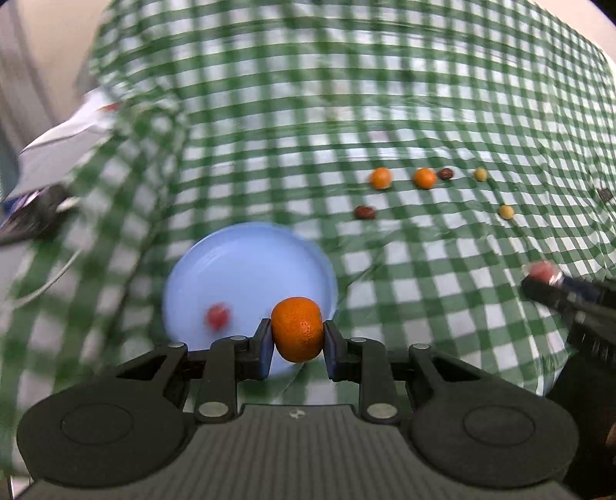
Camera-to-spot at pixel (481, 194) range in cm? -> 43.9 cm
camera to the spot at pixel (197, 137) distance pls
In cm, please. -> 51.7 cm
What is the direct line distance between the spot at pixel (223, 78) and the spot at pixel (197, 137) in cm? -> 13.2 cm
